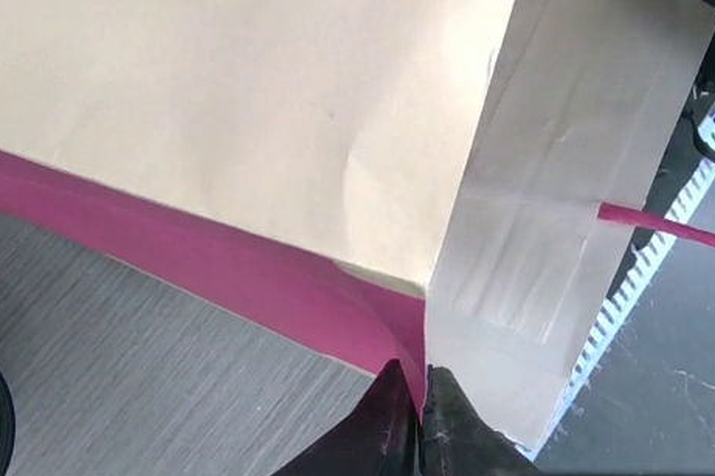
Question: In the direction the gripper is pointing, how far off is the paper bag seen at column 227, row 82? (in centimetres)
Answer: 0.7 centimetres

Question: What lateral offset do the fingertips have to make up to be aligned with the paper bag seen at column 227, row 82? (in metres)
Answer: left 0.028 metres

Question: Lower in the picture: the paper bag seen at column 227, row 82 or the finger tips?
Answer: the finger tips

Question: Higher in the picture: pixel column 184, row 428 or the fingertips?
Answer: the fingertips

